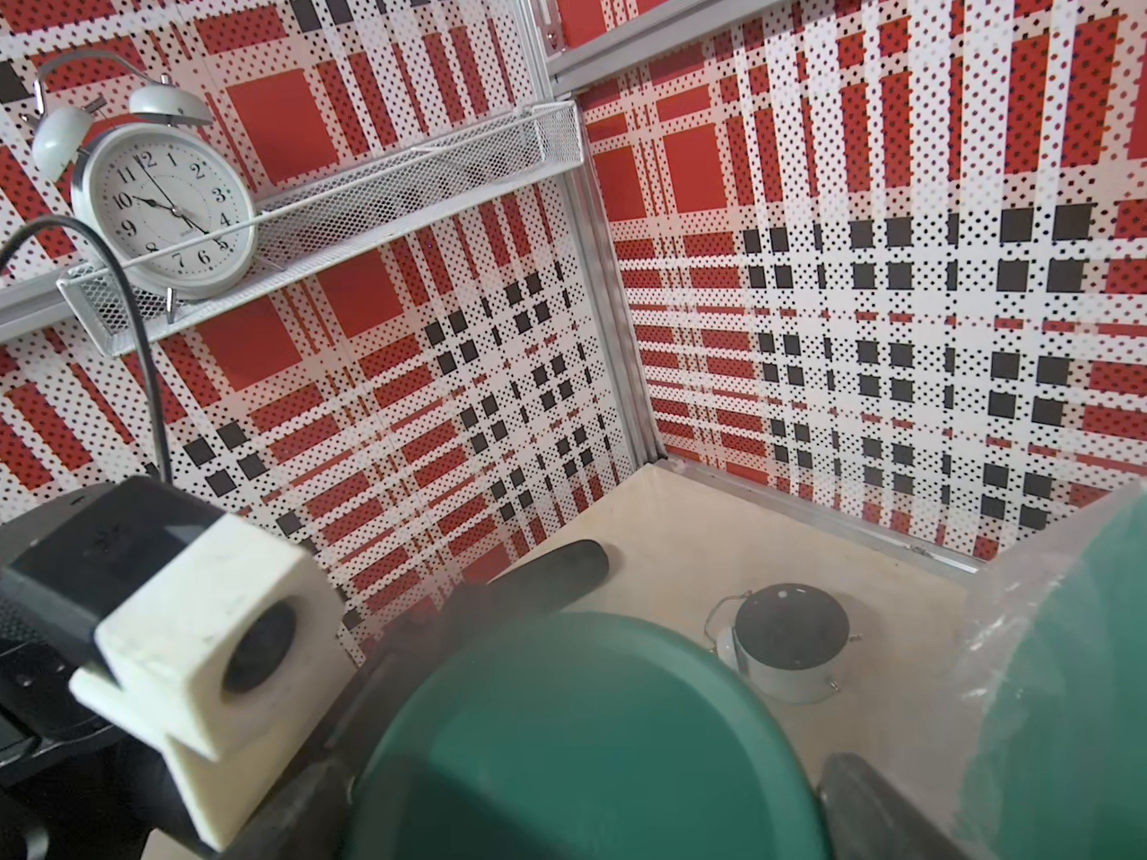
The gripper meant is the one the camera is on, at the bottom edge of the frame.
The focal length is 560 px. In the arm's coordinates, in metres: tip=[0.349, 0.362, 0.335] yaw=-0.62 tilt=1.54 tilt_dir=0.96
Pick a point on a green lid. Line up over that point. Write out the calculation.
Green lid: pixel (586, 822)
Spot straight below the gripper: (580, 810)
Error right in the picture ≈ 0.002 m
Error up in the picture ≈ -0.006 m
Picture right, in the arm's axes = (cos(yaw), sin(yaw)) = (cos(-0.62), sin(-0.62)) = (0.814, -0.581)
Picture up, in the arm's axes = (-sin(yaw), cos(yaw)) = (0.581, 0.814)
Move = error right * picture right + error up * picture up = 0.002 * (0.814, -0.581) + (-0.006) * (0.581, 0.814) = (-0.002, -0.006) m
New position = tip + move = (0.349, 0.362) + (-0.002, -0.006) = (0.347, 0.356) m
Length of the move = sqrt((-0.002)^2 + (-0.006)^2) = 0.006 m
Lined up already (within 0.02 m)? 0.006 < 0.02, so yes
